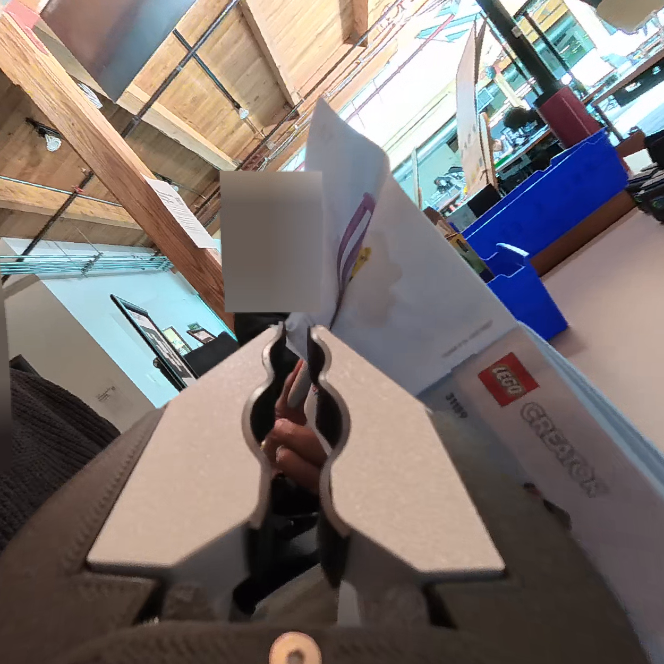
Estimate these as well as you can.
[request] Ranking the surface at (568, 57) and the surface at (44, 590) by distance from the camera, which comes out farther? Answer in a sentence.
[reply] Of the surface at (568, 57) and the surface at (44, 590), the camera is farther from the surface at (568, 57).
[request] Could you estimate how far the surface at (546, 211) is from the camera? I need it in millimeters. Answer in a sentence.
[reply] The surface at (546, 211) sits 796 millimeters from the camera.
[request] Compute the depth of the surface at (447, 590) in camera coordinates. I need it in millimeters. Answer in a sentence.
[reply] In this image, the depth of the surface at (447, 590) is roughly 60 millimeters.
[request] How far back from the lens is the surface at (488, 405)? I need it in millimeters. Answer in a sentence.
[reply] The distance between the camera and the surface at (488, 405) comes out to 152 millimeters.
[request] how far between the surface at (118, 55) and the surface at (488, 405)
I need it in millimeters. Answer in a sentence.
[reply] The segment joining the surface at (118, 55) and the surface at (488, 405) has a length of 2676 millimeters.
